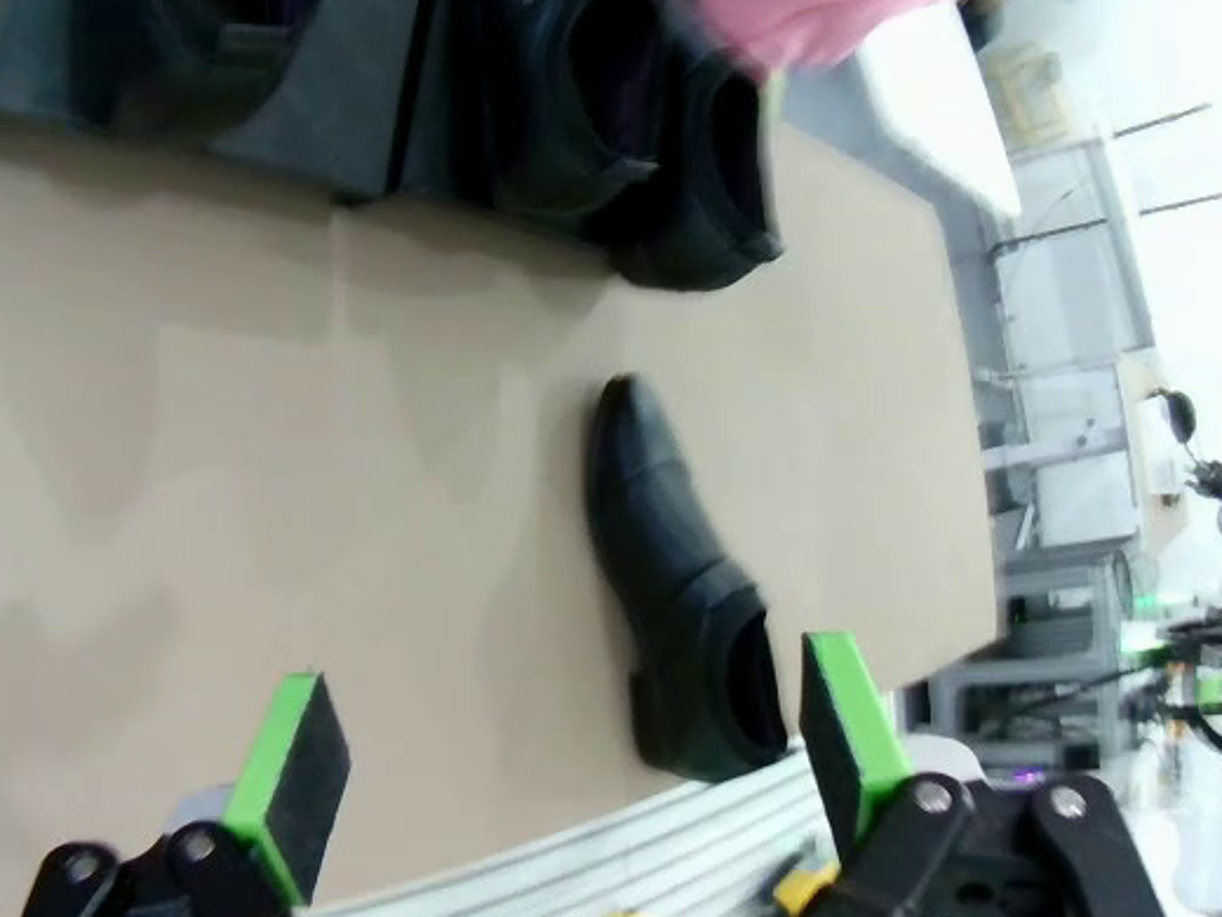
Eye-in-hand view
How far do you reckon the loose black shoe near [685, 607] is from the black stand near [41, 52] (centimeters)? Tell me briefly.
Just about 45.0 centimetres.
